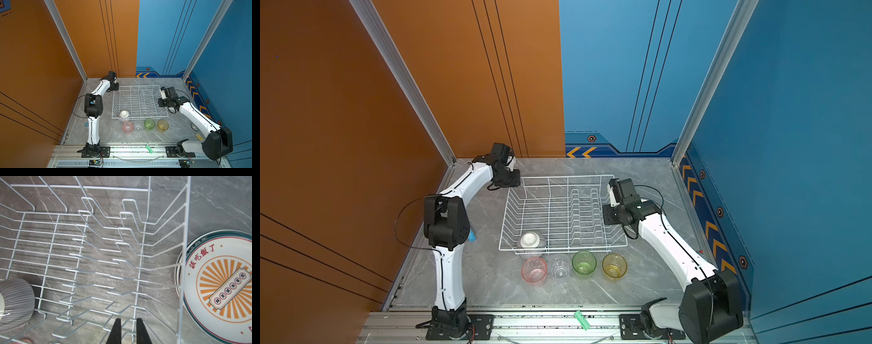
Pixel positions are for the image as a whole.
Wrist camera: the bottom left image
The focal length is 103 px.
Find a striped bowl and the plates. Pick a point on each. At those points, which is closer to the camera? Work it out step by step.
Striped bowl: pixel (14, 300), depth ≈ 21.9 cm
Plates: pixel (225, 287), depth ≈ 19.0 cm
Compare the depths: 19.0 < 21.9
Closer to the camera: plates
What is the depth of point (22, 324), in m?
0.23
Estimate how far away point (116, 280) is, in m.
0.25
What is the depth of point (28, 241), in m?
0.30
